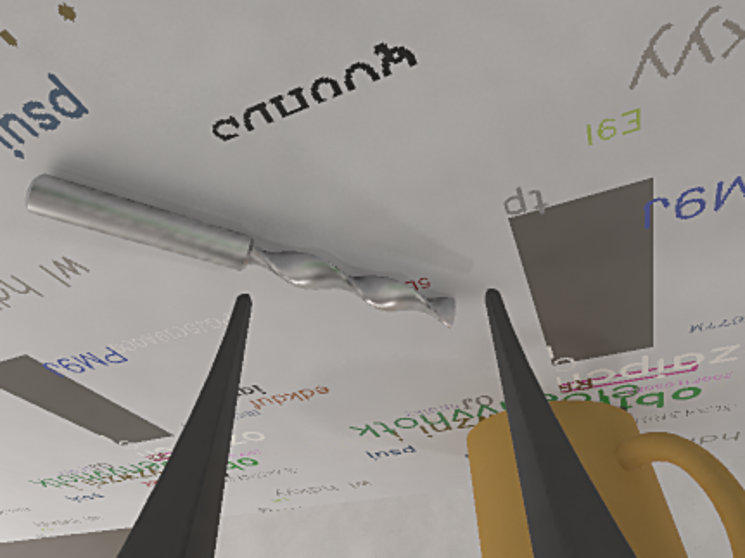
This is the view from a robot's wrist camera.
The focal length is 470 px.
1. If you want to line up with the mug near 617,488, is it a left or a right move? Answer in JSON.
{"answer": "right"}
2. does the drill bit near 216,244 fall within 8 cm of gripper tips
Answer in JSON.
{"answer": true}
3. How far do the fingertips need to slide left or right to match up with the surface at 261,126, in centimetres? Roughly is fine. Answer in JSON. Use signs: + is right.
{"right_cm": -2}
